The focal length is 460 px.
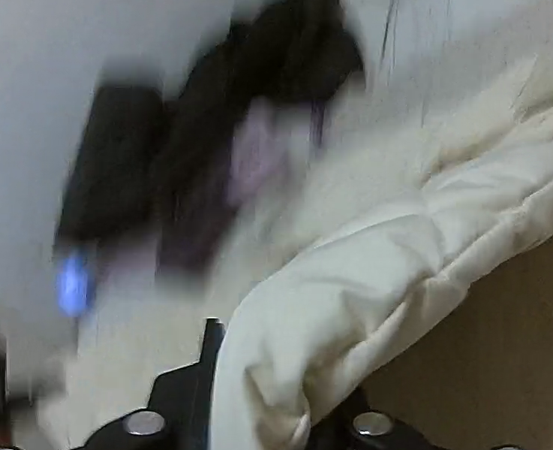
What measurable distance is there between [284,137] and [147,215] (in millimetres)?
321

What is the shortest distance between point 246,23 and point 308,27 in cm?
16.5

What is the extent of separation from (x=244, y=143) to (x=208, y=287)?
29.4cm

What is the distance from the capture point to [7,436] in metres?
0.470

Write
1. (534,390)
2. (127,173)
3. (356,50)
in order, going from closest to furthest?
(534,390) → (127,173) → (356,50)

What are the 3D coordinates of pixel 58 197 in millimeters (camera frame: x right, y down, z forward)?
(-565, -71, 1096)

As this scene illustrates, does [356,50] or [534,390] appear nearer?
[534,390]

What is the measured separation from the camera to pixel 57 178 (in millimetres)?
1093

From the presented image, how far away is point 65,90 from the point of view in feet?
3.619

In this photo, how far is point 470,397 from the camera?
1.035 feet

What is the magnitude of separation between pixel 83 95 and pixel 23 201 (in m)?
0.332

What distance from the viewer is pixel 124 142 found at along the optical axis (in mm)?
784

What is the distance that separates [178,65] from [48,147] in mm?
457

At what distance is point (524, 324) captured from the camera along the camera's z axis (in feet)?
1.037

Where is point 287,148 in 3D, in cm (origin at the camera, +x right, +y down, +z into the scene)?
(2.3, -15.2, 90.4)

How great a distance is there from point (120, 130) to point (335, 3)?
62.8 centimetres

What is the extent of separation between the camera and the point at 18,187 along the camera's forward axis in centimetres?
103.5

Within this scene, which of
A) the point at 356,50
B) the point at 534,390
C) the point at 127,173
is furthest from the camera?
the point at 356,50

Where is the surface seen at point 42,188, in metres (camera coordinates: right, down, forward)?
(-0.602, -0.091, 1.069)

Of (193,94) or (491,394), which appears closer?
(491,394)

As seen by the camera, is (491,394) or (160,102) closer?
(491,394)

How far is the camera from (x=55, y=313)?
1.083 meters

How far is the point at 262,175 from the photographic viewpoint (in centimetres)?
87.4
